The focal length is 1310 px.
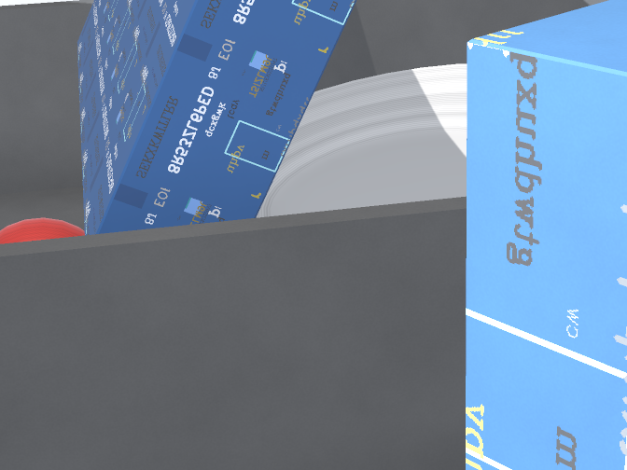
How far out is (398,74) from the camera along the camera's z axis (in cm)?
69.2

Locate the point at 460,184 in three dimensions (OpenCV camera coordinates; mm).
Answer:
(67, -23, 595)

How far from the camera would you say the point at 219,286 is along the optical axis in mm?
456

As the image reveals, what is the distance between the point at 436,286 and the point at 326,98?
0.239 m

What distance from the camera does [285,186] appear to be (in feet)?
2.087

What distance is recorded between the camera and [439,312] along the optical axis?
1.558 feet

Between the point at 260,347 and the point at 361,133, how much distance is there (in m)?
0.225

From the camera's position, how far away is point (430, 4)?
83.5 cm

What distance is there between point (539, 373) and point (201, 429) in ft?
0.558

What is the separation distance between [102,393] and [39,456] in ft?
0.107

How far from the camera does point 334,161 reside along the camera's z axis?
0.650m

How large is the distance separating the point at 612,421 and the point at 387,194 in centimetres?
28.5

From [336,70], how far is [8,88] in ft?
0.672

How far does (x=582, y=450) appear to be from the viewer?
33.9cm

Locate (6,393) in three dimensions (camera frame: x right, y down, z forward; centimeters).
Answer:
(-10.6, 5.5, 45.7)

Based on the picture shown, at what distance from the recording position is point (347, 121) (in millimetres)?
676

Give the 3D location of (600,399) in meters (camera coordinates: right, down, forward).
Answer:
(0.073, 0.042, 0.329)

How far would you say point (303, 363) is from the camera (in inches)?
18.62
